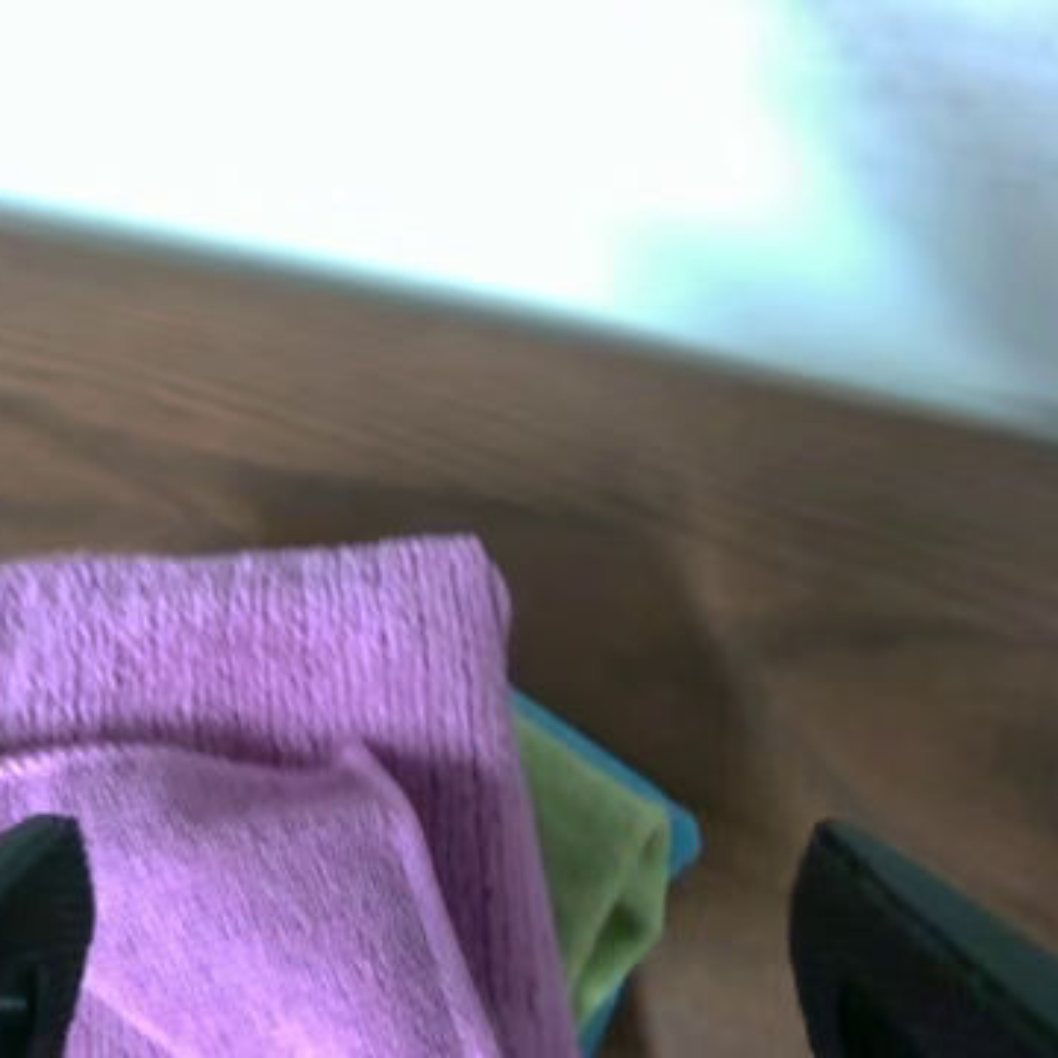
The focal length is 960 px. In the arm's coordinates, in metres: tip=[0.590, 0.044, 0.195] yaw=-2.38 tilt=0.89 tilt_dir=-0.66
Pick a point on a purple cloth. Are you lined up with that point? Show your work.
Purple cloth: pixel (265, 659)
Spot straight below the gripper: (522, 912)
Offset right in the picture ≈ -0.049 m
Offset up in the picture ≈ 0.047 m
Picture right, in the arm's axes = (cos(yaw), sin(yaw)) = (cos(-2.38), sin(-2.38)) = (-0.724, -0.690)
Picture up, in the arm's axes = (-sin(yaw), cos(yaw)) = (0.690, -0.724)
Move = offset right * picture right + offset up * picture up = -0.049 * (-0.724, -0.690) + 0.047 * (0.690, -0.724) = (0.068, 0.000) m
New position = tip + move = (0.590, 0.044) + (0.068, 0.000) = (0.658, 0.044) m
Distance to move = sqrt(0.068^2 + 0.000^2) = 0.068 m
Lined up (within 0.02 m)? 0.068 >= 0.02, so no
